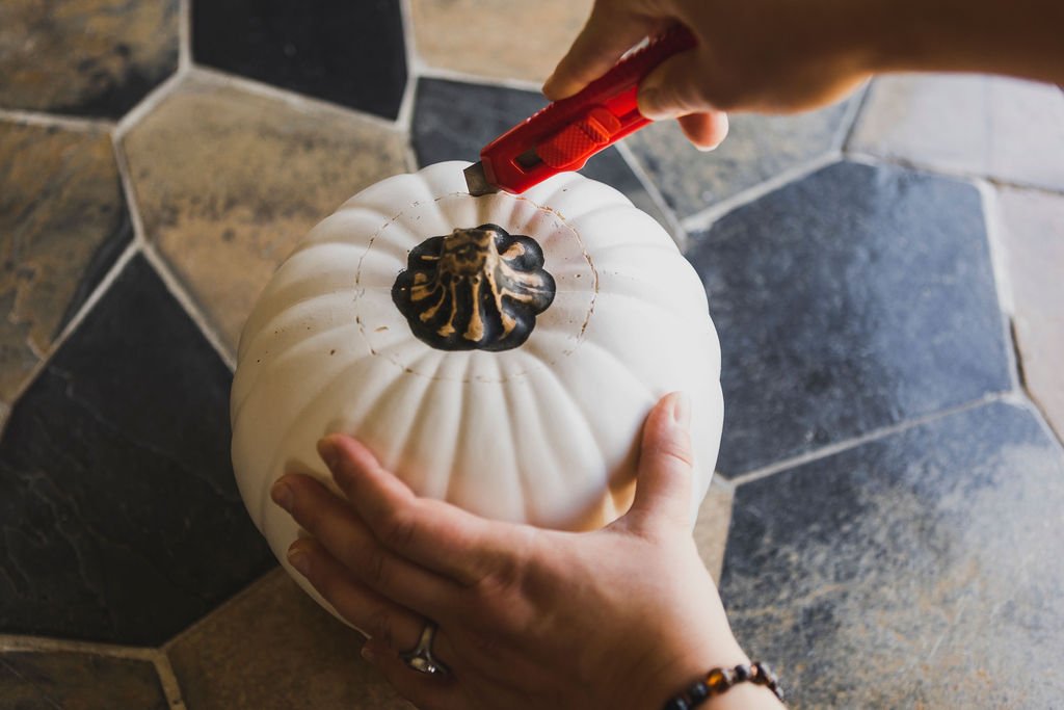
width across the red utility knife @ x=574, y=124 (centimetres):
2.8
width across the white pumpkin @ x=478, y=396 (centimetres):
21.5
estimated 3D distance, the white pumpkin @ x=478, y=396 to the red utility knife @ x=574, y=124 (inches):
5.1
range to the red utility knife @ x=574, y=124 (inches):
23.8
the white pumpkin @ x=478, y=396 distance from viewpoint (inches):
23.2
